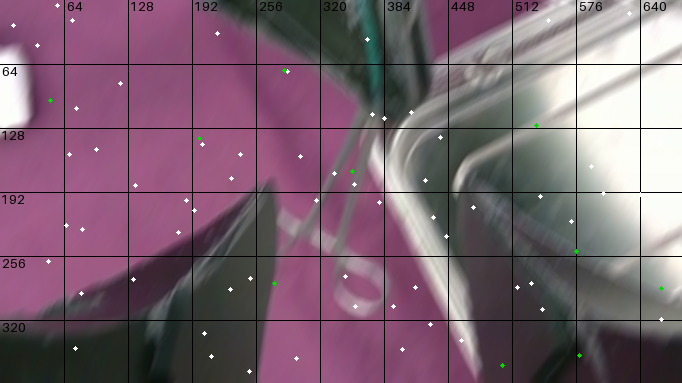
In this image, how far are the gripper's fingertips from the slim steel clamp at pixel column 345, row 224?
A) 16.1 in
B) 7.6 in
B) 7.6 in
